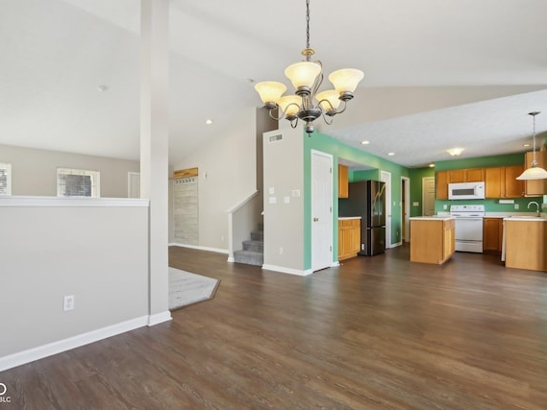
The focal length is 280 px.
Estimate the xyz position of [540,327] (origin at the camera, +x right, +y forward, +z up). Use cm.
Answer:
(243, 258, -112)

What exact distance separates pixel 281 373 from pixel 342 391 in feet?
1.35

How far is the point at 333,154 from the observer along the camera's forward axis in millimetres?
5373

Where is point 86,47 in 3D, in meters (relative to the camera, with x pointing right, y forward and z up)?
(-2.53, 3.82, 2.13)

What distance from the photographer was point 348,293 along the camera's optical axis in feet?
11.9

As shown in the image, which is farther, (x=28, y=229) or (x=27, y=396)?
(x=28, y=229)

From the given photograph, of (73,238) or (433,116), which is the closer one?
(73,238)

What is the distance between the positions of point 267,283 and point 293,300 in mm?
793

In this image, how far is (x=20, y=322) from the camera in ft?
6.69

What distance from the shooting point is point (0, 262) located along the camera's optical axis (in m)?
1.97

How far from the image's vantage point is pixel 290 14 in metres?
2.60

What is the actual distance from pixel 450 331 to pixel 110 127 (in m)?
6.65

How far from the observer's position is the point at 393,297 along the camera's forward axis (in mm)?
3472

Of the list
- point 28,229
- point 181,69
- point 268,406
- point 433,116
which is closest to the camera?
point 268,406

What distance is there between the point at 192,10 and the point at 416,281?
447 cm

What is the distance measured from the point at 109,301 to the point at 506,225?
6402 millimetres

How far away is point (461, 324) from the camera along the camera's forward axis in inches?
105

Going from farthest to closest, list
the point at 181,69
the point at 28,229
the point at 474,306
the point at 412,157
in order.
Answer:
the point at 412,157
the point at 181,69
the point at 474,306
the point at 28,229

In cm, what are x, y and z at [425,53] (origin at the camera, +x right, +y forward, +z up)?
(155, 289, 155)

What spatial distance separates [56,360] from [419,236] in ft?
19.0

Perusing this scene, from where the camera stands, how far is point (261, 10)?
8.58 ft

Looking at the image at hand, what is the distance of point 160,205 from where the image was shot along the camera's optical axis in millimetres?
2814

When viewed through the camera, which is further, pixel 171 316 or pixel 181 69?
pixel 181 69
